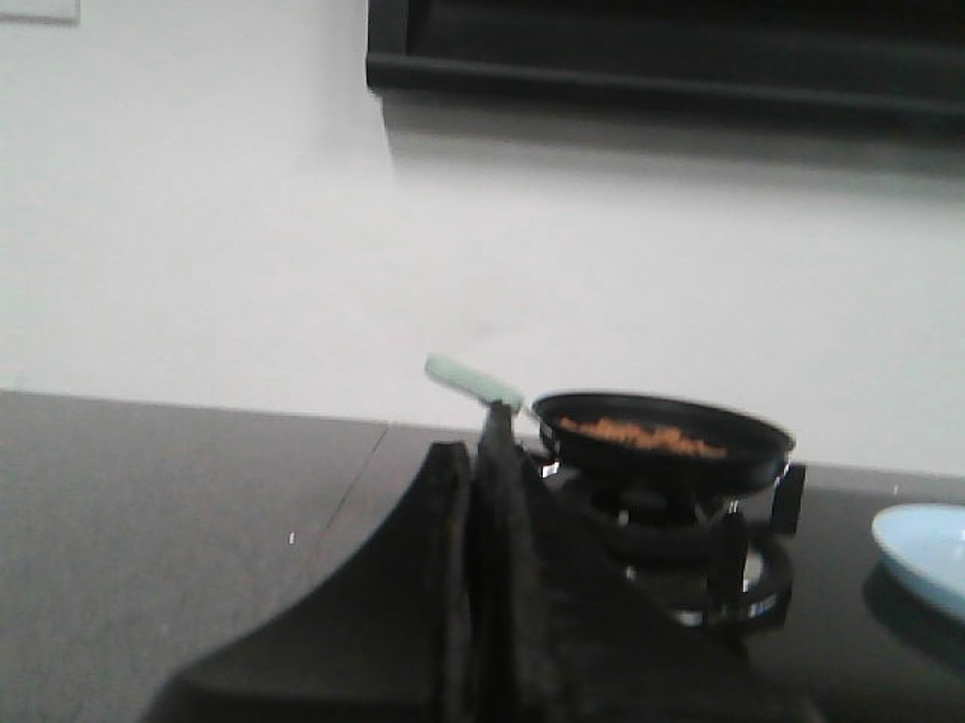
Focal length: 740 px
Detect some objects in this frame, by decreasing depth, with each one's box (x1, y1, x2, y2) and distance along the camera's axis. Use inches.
black range hood: [366, 0, 965, 131]; 26.0 in
light blue plate: [872, 505, 965, 624]; 20.2 in
black frying pan: [532, 393, 795, 497]; 18.9 in
black stove burner: [558, 468, 804, 627]; 17.0 in

